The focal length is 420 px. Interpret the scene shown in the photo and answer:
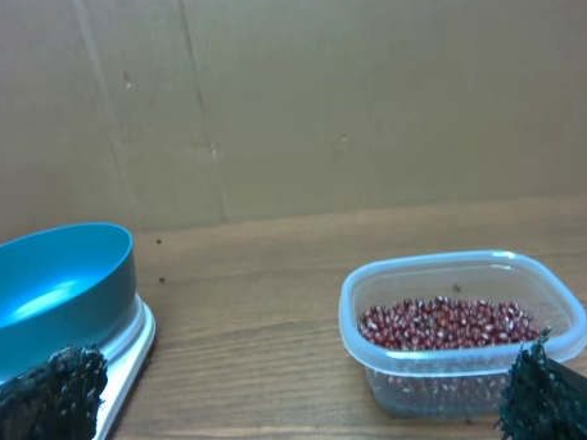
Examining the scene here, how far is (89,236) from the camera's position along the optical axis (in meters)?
0.430

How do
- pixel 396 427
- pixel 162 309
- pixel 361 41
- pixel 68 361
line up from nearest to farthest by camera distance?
pixel 68 361 → pixel 396 427 → pixel 162 309 → pixel 361 41

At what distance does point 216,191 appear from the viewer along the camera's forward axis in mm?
638

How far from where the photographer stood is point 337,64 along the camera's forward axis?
549 millimetres

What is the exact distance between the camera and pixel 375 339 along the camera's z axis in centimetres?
30.6

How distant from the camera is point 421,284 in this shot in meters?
0.344

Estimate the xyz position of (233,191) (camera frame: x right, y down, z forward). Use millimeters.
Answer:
(-90, -43, 636)

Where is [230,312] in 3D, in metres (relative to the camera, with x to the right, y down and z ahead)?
(-0.065, 0.097, 0.439)

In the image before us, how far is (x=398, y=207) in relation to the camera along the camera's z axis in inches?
24.48

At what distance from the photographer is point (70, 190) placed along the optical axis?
655 millimetres

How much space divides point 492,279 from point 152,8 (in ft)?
1.682

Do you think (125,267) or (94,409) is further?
(125,267)

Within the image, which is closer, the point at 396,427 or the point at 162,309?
the point at 396,427

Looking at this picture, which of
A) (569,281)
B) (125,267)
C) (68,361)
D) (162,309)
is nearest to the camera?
(68,361)

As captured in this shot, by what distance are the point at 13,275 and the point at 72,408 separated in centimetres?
40.1

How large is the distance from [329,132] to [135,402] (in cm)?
40.7

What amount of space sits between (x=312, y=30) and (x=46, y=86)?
0.378 m

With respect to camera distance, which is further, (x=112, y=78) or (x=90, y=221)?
(x=90, y=221)

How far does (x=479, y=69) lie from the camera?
536 mm

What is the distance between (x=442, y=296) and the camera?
1.129 ft

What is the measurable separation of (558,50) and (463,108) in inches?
5.27

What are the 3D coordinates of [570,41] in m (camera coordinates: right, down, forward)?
(0.355, -0.229, 0.513)

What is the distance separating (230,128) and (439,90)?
29.3 centimetres
